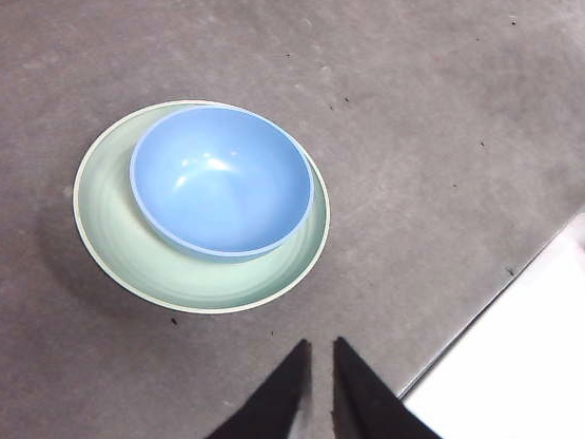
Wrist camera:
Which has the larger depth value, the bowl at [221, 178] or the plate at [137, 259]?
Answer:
the bowl
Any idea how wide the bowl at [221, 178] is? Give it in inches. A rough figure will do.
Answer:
about 5in
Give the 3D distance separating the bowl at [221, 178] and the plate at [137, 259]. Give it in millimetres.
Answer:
about 102mm
